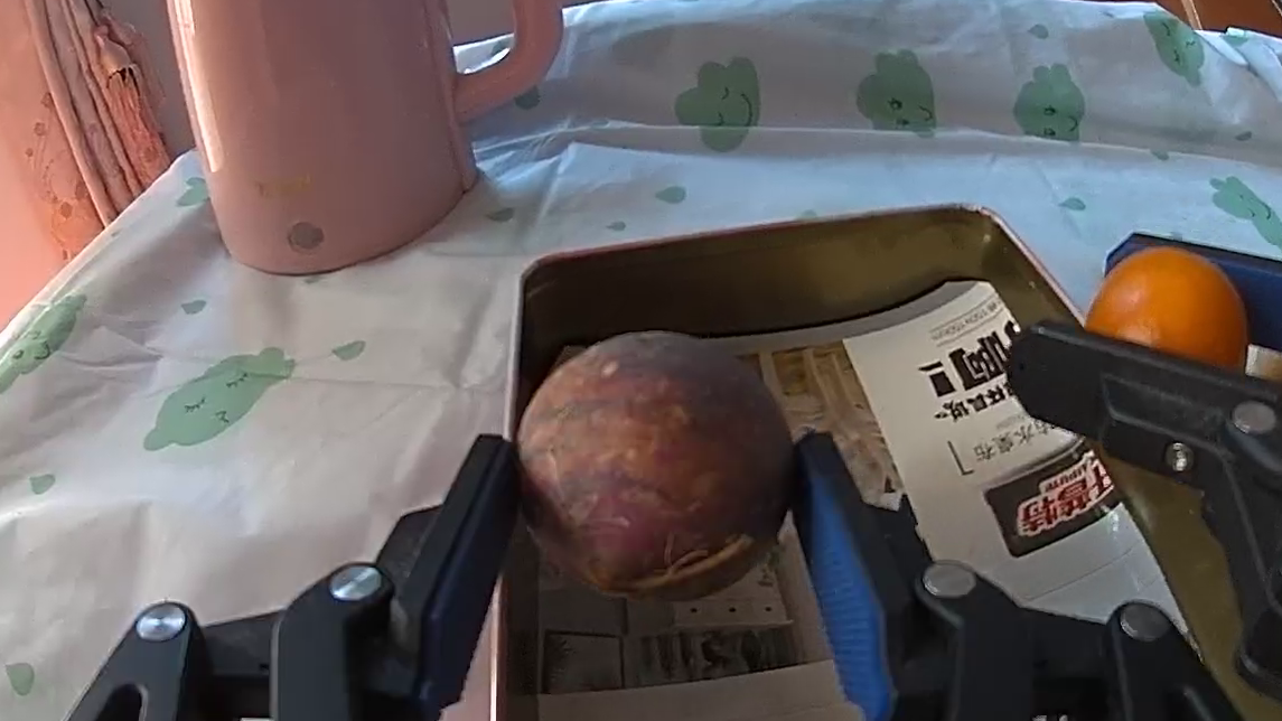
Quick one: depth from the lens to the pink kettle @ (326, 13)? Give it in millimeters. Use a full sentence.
The camera sees the pink kettle @ (326, 13) at a depth of 241 mm.

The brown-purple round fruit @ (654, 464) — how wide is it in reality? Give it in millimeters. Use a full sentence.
The estimated width of the brown-purple round fruit @ (654, 464) is 44 mm.

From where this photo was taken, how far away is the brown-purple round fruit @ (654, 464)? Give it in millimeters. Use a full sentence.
From where the picture was taken, the brown-purple round fruit @ (654, 464) is about 97 mm away.

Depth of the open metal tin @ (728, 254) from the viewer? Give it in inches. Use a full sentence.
Measured from the camera, the open metal tin @ (728, 254) is 8.1 in away.

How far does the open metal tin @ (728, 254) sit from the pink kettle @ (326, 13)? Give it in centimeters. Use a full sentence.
The pink kettle @ (326, 13) and the open metal tin @ (728, 254) are 18.8 cm apart.

